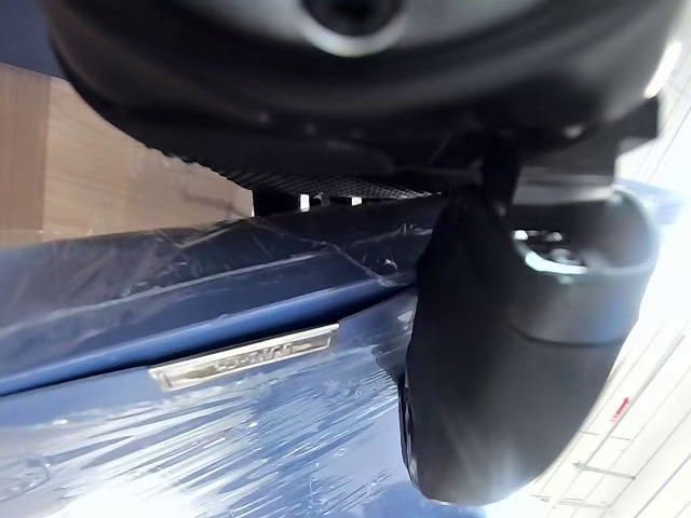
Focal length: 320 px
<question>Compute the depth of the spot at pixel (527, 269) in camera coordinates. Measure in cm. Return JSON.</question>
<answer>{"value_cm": 4.0}</answer>
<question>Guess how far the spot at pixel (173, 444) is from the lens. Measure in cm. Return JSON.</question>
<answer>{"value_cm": 7.5}</answer>
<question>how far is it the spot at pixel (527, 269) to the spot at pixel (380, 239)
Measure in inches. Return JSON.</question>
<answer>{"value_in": 1.2}</answer>
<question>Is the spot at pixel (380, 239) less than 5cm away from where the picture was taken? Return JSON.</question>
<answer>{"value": false}</answer>
